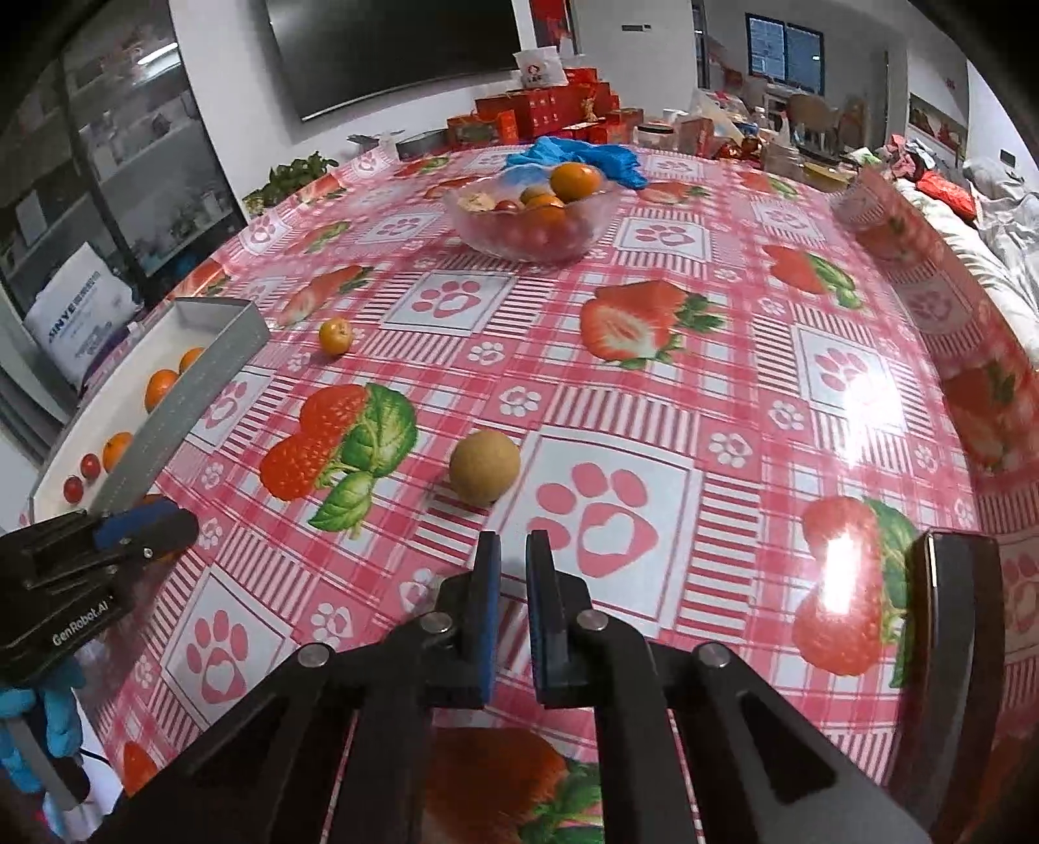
How much jaw opening does the round brown fruit require, in centimetres?
=> 2.9 cm
Could you estimate how far the round brown fruit is from the camera, in centimetres?
=> 14.1 cm
